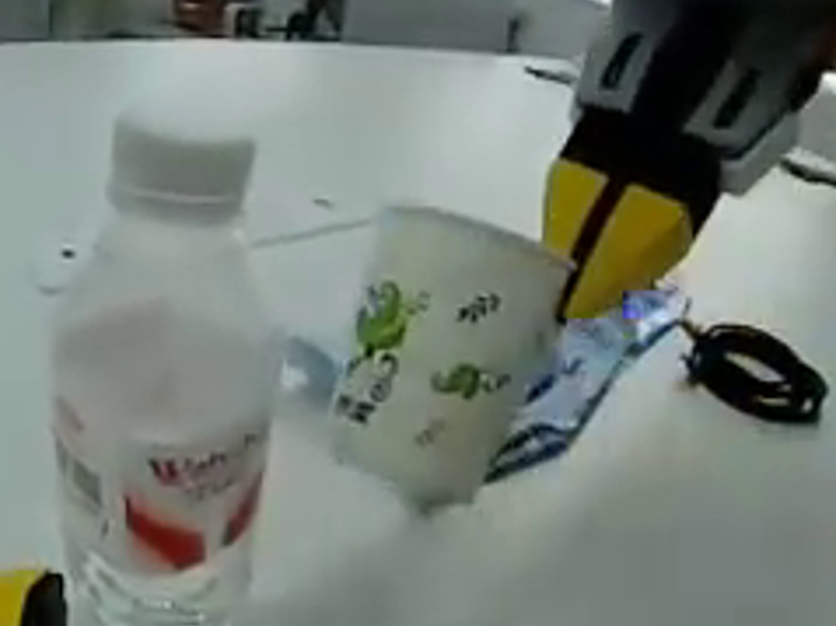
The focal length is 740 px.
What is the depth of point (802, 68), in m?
0.219
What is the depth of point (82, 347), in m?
0.151
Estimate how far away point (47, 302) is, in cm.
36.0
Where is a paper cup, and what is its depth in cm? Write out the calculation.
Location: (449, 351)
Opposite edges: (407, 491), (483, 225)
Apparent size = √((483 - 407)² + (491 - 225)²) = 277 px
True size ≈ 8.3 cm
Depth = focal length × true size / apparent size = 740 × 8.3 / 277 = 22.2 cm
